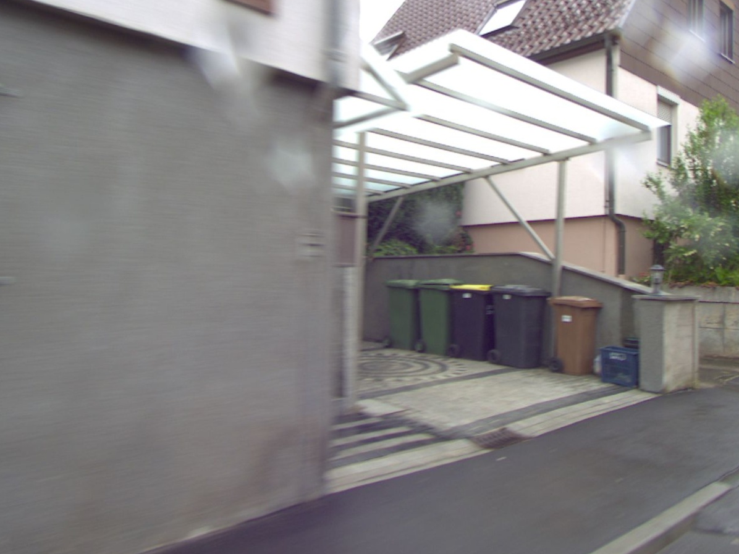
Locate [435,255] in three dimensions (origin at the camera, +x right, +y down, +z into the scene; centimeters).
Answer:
(108, -34, 992)

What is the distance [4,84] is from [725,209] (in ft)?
34.4

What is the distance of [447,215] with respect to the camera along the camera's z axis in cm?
1216

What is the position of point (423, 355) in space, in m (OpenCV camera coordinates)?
(0.79, 1.09, 8.87)

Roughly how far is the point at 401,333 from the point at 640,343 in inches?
149

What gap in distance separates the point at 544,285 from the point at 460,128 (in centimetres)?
252

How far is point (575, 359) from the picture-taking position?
7.53 meters

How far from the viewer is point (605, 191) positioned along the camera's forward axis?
1055 centimetres

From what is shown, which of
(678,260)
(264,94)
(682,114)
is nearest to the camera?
(264,94)

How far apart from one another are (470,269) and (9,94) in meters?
7.48

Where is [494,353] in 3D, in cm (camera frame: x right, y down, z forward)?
(169, 99, 827)

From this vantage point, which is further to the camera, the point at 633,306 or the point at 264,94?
the point at 633,306

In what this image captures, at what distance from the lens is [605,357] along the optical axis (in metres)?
7.02

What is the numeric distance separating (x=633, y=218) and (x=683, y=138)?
2.49 m

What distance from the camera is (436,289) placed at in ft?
30.0

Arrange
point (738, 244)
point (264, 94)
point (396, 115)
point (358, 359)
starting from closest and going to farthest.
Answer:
point (264, 94)
point (396, 115)
point (358, 359)
point (738, 244)

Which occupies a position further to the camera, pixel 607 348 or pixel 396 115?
pixel 607 348

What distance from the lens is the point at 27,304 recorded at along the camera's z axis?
2568 millimetres

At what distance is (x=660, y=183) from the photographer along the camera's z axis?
33.0 feet

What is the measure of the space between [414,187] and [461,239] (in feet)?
8.81

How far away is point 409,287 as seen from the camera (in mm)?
9590

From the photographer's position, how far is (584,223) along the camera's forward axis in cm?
1095

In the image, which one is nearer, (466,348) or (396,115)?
(396,115)
